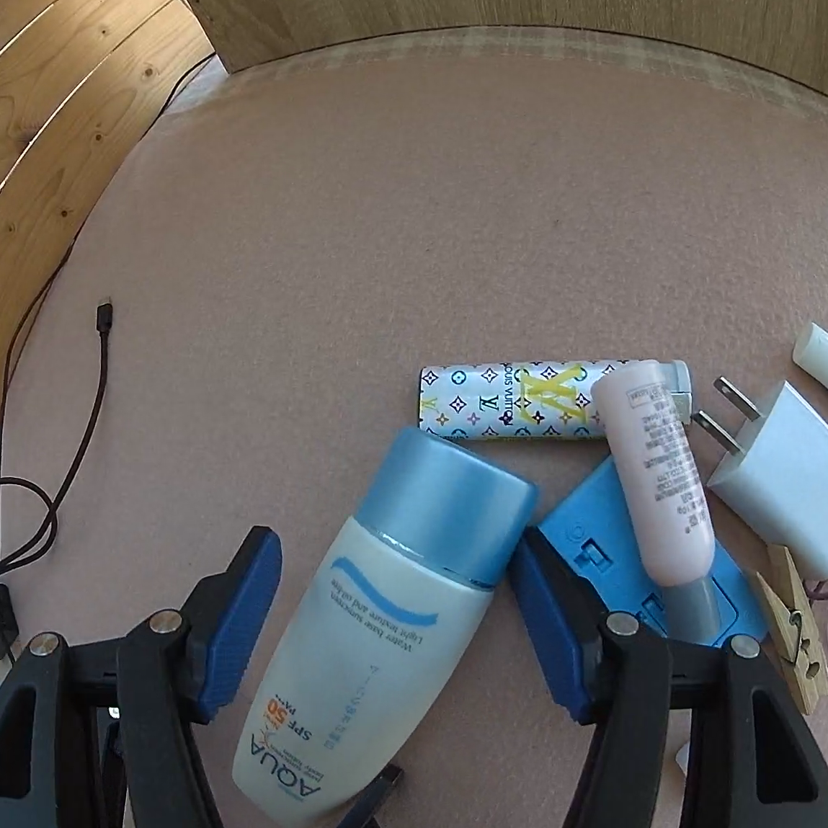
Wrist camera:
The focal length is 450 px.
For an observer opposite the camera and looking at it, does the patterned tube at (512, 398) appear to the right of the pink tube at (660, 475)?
Yes.
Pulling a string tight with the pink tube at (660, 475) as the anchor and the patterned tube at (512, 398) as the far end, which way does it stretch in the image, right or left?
Left.
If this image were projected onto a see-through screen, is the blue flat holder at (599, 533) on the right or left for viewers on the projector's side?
Right.
